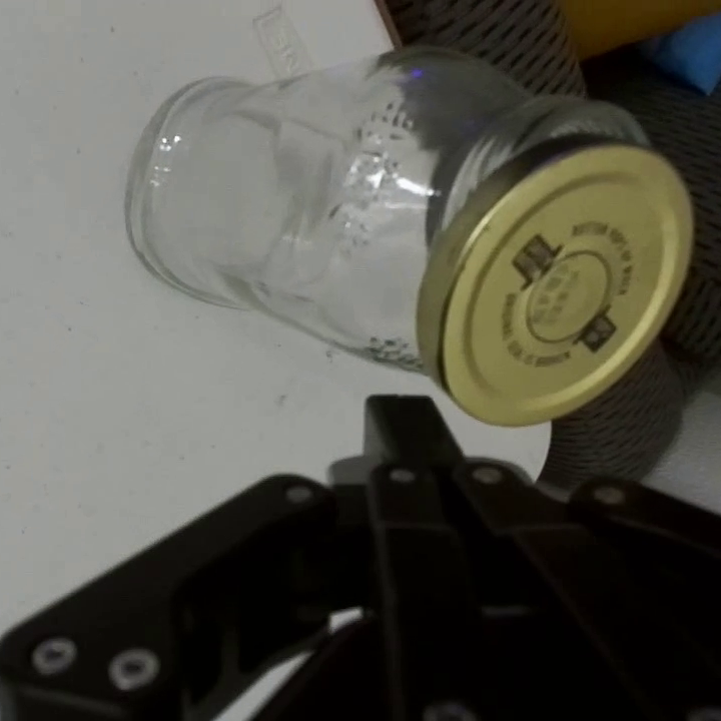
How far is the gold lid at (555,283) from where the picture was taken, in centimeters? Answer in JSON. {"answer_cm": 15.5}
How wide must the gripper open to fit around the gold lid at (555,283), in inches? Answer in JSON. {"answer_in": 2.6}
